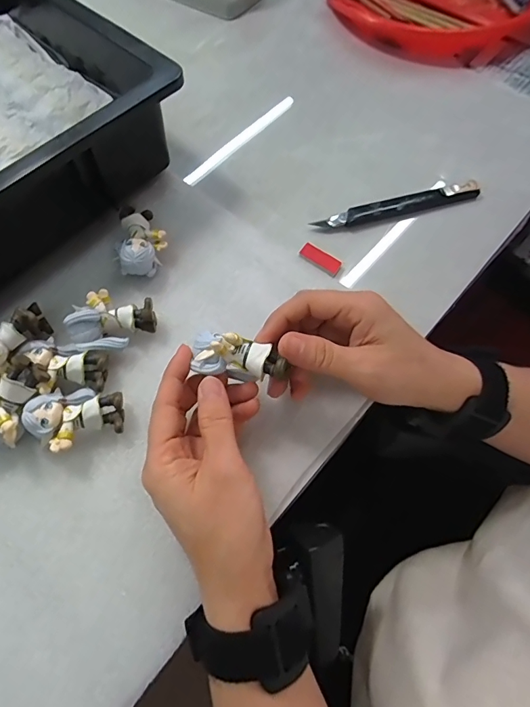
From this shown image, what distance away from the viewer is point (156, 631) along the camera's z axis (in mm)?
248

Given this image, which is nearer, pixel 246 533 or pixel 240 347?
pixel 246 533

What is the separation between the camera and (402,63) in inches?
16.94

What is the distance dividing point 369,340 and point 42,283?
25.6cm

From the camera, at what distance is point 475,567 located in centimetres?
30.9

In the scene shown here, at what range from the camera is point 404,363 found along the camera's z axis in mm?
255

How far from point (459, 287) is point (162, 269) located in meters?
0.243

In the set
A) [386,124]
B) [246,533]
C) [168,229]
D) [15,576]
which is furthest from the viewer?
[386,124]

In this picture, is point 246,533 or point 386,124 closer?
point 246,533

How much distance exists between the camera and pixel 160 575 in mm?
257

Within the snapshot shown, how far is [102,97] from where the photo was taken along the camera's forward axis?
351 millimetres

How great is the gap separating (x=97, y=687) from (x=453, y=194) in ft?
1.399

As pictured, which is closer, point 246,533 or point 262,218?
point 246,533

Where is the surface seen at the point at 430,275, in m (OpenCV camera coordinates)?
(0.134, -0.066, 0.353)

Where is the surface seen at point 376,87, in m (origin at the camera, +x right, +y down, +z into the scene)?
(0.112, -0.272, 0.411)

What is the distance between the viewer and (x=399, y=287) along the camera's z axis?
0.349 m

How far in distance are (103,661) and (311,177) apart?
0.382 metres

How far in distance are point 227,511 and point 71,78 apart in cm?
38.5

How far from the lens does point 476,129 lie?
400mm

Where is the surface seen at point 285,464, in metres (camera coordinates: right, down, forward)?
(0.011, 0.071, 0.287)

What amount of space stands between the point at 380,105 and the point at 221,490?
0.389 metres

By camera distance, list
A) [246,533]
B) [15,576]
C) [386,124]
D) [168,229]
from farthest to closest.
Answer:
[386,124] → [168,229] → [15,576] → [246,533]

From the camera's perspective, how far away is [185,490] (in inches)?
8.82
